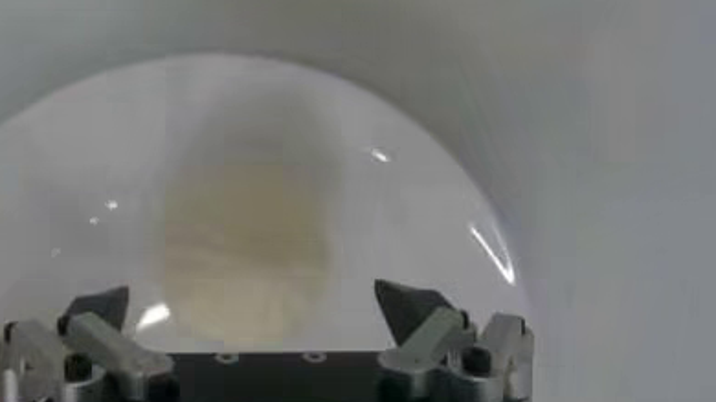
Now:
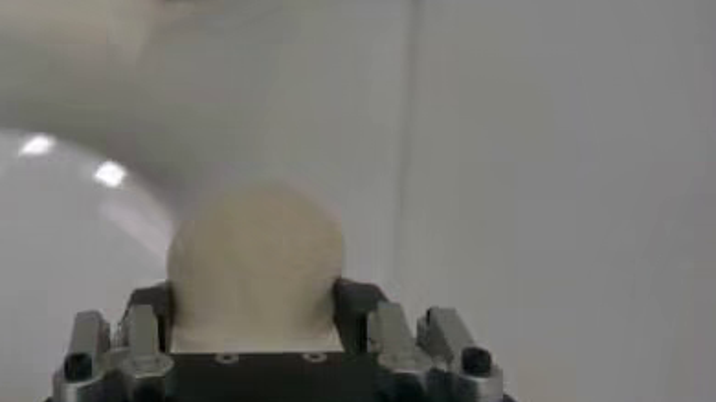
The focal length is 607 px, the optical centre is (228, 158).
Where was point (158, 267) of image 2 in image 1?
[461, 273]
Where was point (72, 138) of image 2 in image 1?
[337, 75]
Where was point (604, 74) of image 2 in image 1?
out of view
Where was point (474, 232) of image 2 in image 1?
out of view
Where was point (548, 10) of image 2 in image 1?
out of view
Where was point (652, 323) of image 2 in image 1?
out of view
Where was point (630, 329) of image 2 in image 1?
out of view
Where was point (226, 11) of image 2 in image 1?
out of view
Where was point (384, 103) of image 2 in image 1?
out of view
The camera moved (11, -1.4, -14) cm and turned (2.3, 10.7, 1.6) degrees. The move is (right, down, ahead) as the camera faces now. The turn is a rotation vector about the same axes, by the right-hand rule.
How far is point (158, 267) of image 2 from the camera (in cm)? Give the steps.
Same point in image 1: (461, 273)
Lens distortion: small
With the camera's turn undone = (461, 273) rotated by (-2.3, -10.7, -1.6) degrees = (343, 287)
Parallax in x = 343 - 158 = 185 px
Pixels from centre = 343 - 228 = 115 px
Depth = (focal length × move right - pixels from centre × move ahead) / parallax = (607 × 11 - 115 × (-14)) / 185 = (6677 - (-1610)) / 185 = 8287 / 185 = 44.8 cm
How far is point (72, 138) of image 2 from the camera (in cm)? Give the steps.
Same point in image 1: (337, 75)
Lens distortion: small
With the camera's turn undone = (337, 75) rotated by (-2.3, -10.7, -1.6) degrees = (220, 99)
Parallax in x = 220 - 72 = 148 px
Pixels from centre = 220 - 228 = -8 px
Depth = (focal length × move right - pixels from centre × move ahead) / parallax = (607 × 11 - (-8) × (-14)) / 148 = (6677 - 112) / 148 = 6565 / 148 = 44.4 cm
